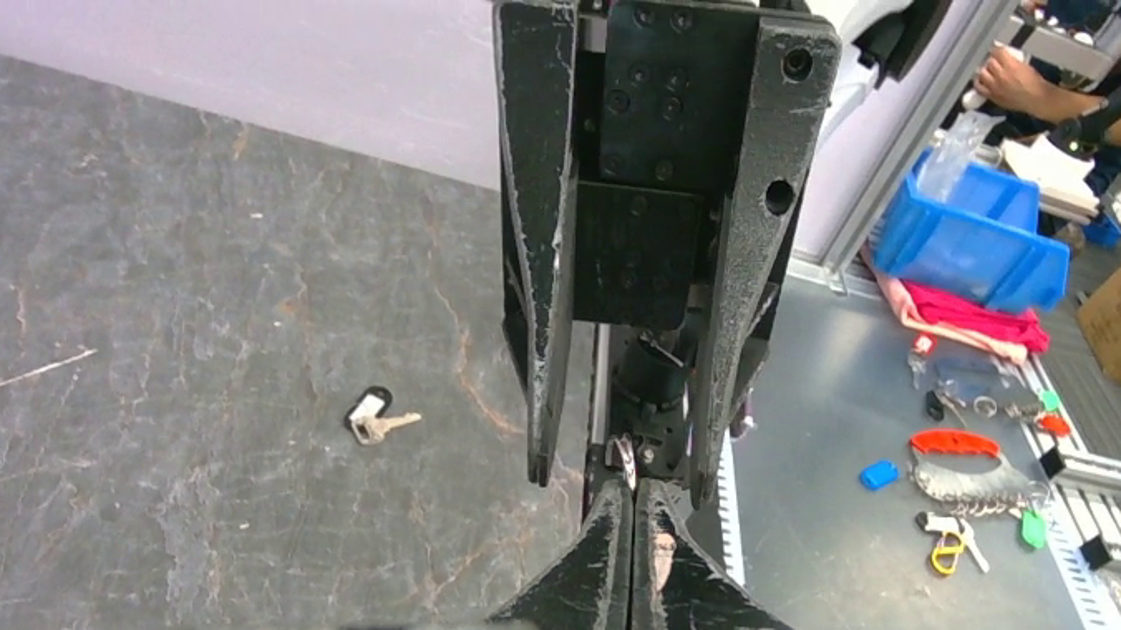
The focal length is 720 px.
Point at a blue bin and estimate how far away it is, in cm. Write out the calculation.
Location: (965, 247)
Edges: (891, 204), (1068, 265)
Span in the image = √((1068 - 891)² + (265 - 204)²) = 187 px
Actual span ≈ 22.5 cm
Depth = focal length × actual span / span in the image = 720 × 22.5 / 187 = 86.6 cm
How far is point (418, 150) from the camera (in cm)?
81.1
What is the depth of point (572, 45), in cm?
17.7
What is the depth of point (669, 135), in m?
0.200
